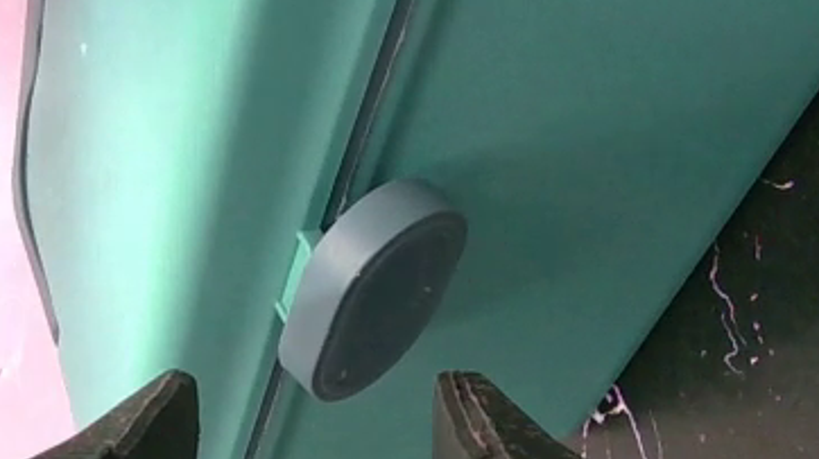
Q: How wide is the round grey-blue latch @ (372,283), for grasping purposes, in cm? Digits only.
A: 4.3
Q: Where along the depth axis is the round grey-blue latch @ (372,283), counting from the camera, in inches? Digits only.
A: 6.1
